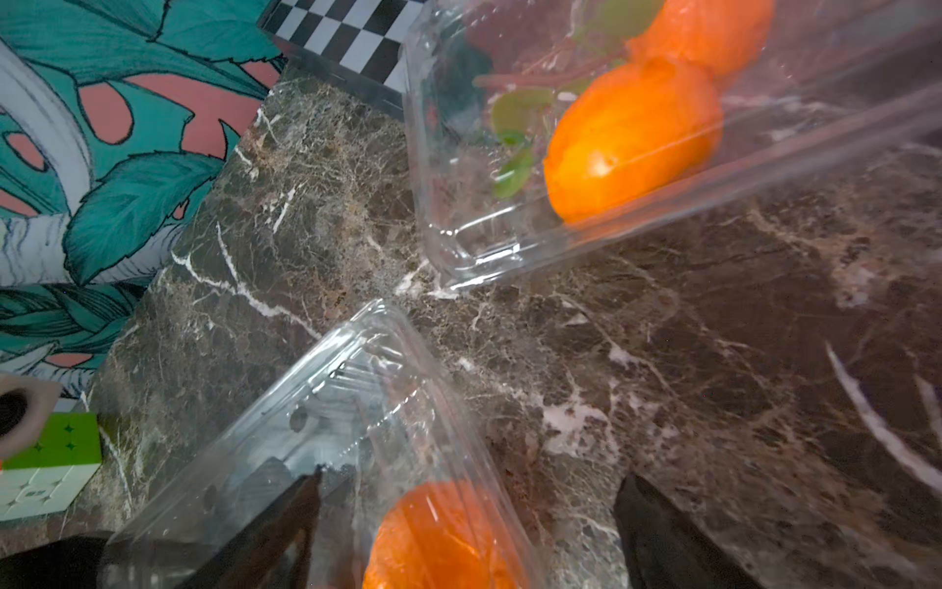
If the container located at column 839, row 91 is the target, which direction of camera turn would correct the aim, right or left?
right
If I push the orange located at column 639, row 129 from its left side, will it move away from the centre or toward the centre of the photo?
away from the centre
